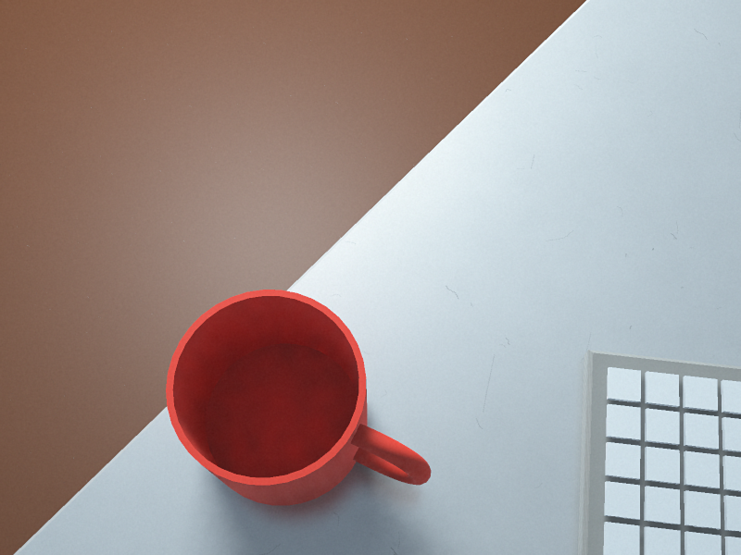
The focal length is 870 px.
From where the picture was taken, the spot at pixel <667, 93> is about 513 mm away.
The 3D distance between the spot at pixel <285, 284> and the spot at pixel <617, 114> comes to 816 mm.
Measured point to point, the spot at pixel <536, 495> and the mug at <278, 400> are 139 mm apart.
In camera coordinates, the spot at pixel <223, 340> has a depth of 416 mm.
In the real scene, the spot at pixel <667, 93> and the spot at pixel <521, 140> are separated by 93 mm, point to point.
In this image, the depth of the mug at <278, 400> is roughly 445 mm.
